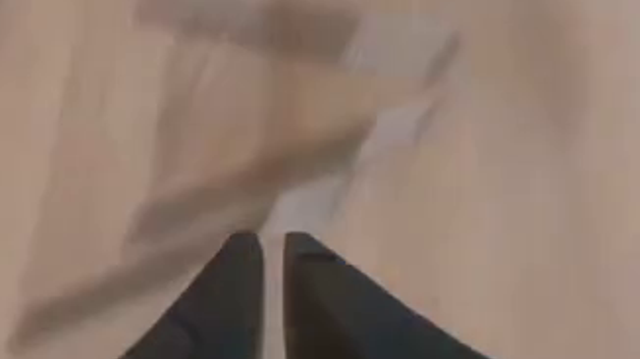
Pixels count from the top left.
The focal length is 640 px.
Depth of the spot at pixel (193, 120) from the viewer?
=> 27.7 cm
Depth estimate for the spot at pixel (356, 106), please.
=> 29.0 cm
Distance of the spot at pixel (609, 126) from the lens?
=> 30.2 cm
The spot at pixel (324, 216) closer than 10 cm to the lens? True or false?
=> false
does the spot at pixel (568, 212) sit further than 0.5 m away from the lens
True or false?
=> false
